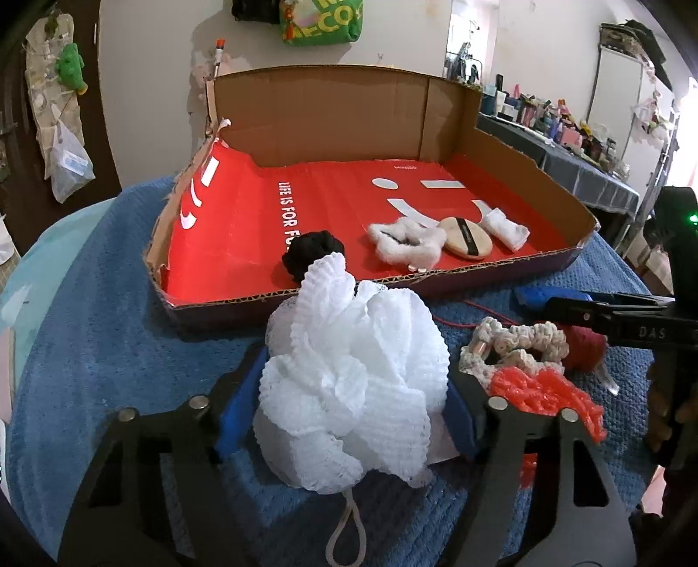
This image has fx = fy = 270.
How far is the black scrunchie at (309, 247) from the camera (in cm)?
17.2
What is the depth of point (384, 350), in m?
0.08
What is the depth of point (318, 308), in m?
0.09
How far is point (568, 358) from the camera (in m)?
0.13
